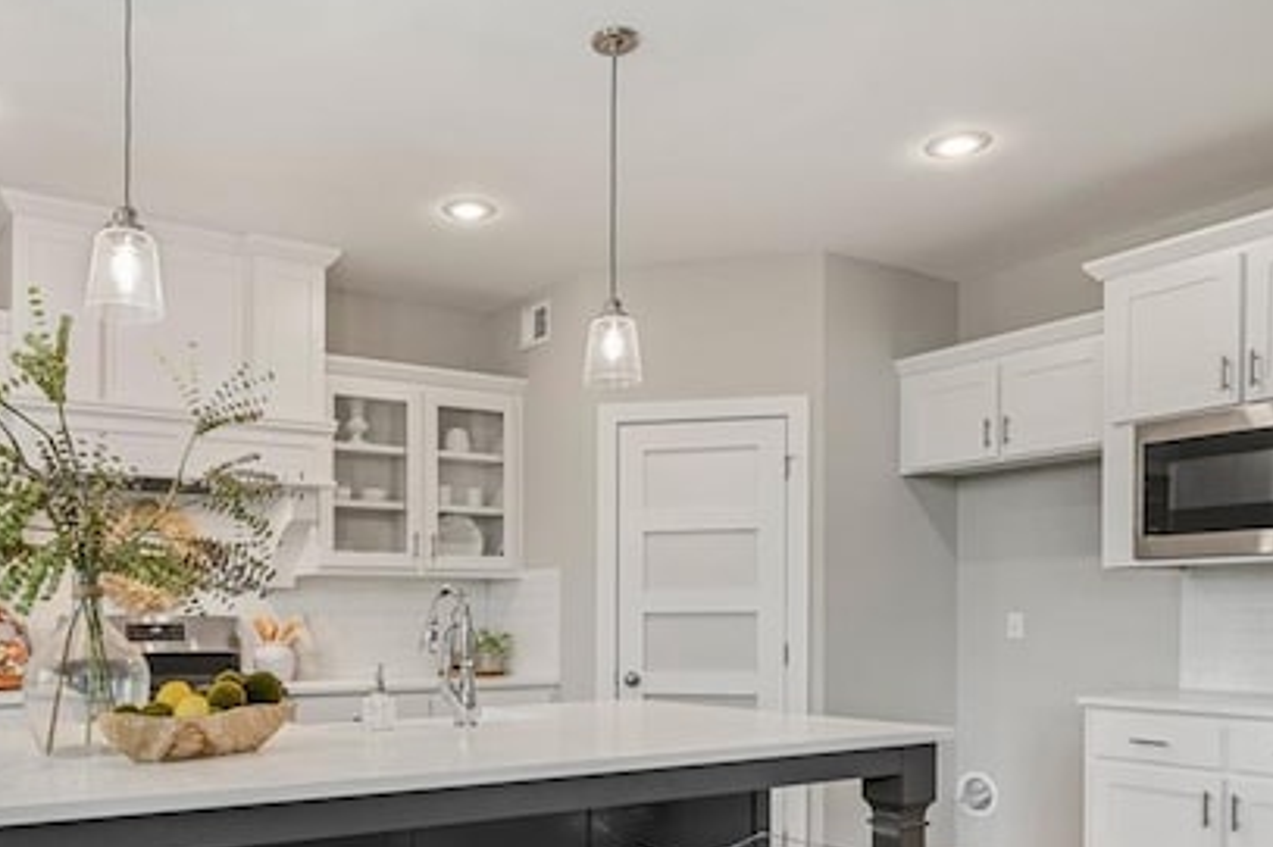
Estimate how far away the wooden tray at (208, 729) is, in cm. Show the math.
Opposite edges: (101, 729), (291, 719)
Physical size ≈ 36.6 cm
Size in pixels = √((291 − 101)² + (729 − 719)²) = 190 px
Focal length ≈ 1170 px
Depth = focal length × physical size ÷ size in pixels = 1170 × 36.6 ÷ 190 = 225.4 cm
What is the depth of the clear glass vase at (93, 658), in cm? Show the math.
Opposite edges: (76, 581), (76, 755)
Physical size ≈ 35.0 cm
Size in pixels = 755 − 581 = 174 px
Depth = focal length × physical size ÷ size in pixels = 1170 × 35.0 ÷ 174 = 235.3 cm
